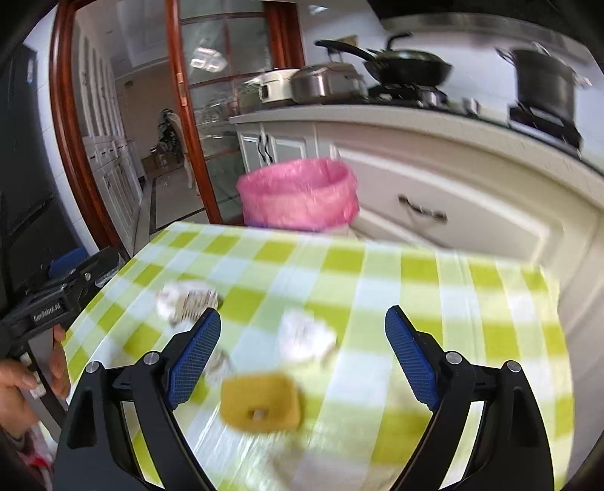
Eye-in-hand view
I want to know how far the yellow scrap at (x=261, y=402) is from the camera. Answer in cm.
The range from the camera to the yellow scrap at (x=261, y=402) is 16.2 cm.
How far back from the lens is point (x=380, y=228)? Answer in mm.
Relative to the camera, point (x=380, y=228) sits at a depth of 600 mm.
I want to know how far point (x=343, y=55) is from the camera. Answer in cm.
The range from the camera to point (x=343, y=55) is 94.1 cm.
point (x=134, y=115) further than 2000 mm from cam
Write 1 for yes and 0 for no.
1
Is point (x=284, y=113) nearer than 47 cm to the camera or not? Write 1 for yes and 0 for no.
0
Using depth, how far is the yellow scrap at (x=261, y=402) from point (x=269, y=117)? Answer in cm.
The 3D distance between the yellow scrap at (x=261, y=402) and point (x=269, y=117) comes to 87.8 cm.
